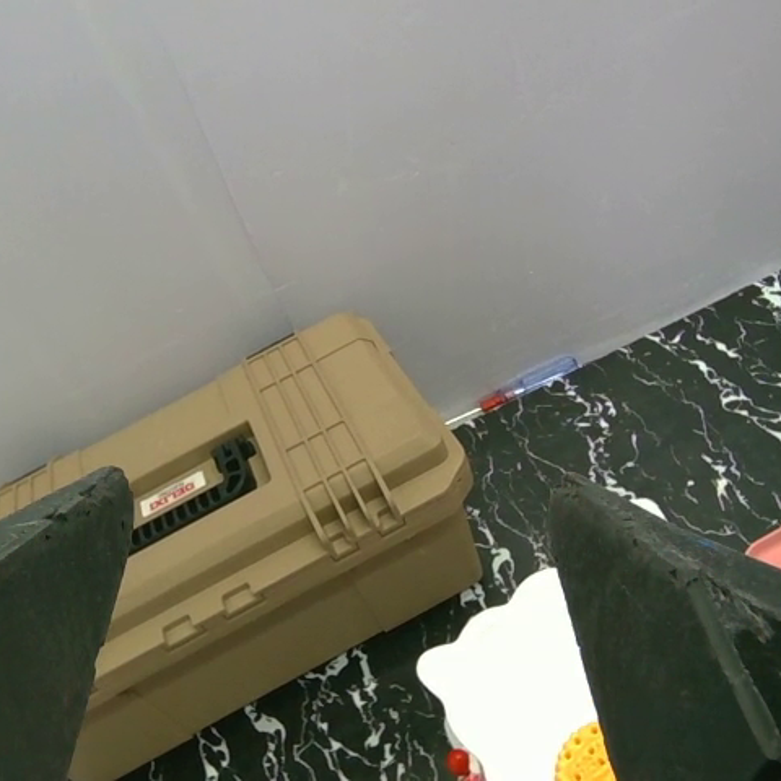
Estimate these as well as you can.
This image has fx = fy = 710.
Checking: how far is the tan case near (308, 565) from my camera right now?
A) 240 mm
B) 510 mm
B
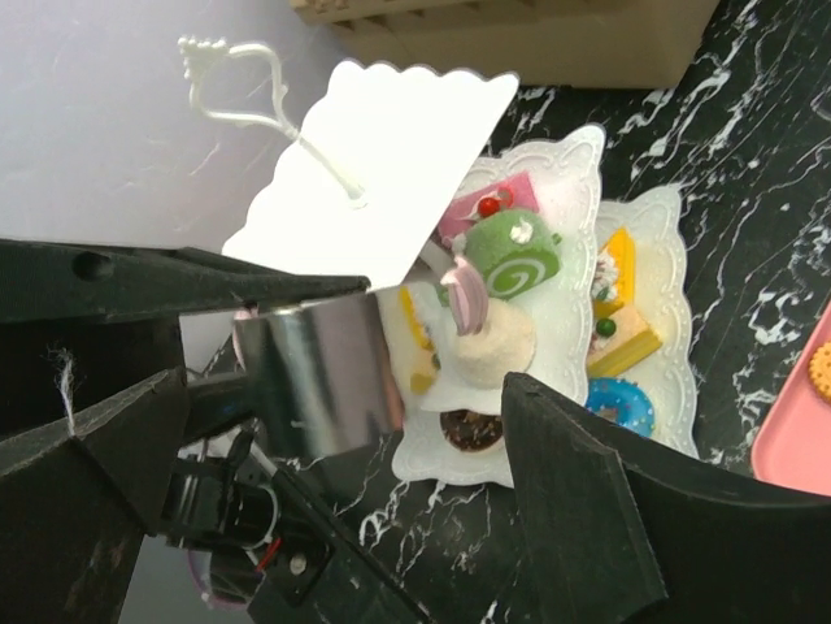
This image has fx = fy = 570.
Checking: how far is the blue doughnut from my camera right now?
A) 405 mm
B) 266 mm
A
